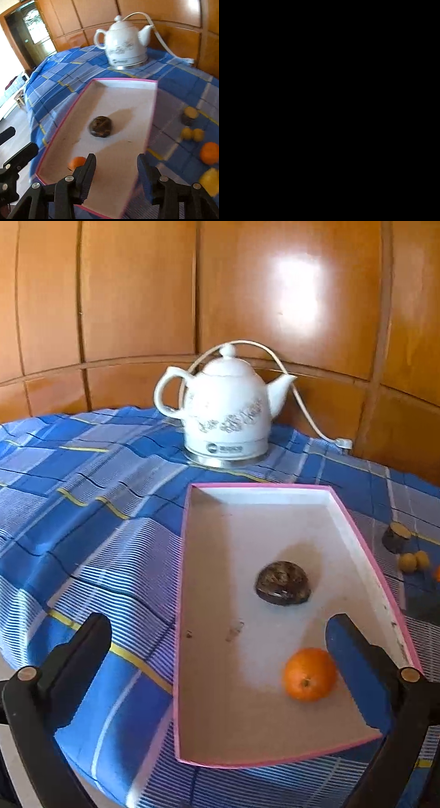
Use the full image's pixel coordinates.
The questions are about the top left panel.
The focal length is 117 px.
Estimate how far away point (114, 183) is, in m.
0.176
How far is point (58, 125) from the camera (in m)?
0.239
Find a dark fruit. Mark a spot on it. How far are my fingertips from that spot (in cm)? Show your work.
Where the fingertips would meet: at (117, 157), depth ≈ 12.9 cm
Dark fruit: at (101, 126), depth ≈ 21.6 cm
Ahead = object depth - fingertip depth = 21.6 - 12.9 = 8.7 cm
Right of the fingertips ≈ -3.0 cm
Down from the fingertips ≈ -3.4 cm
Total distance = √(ahead² + right² + down²) = √(8.7² + (-3.0)² + (-3.4)²) = 9.8 cm
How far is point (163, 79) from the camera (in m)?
0.298
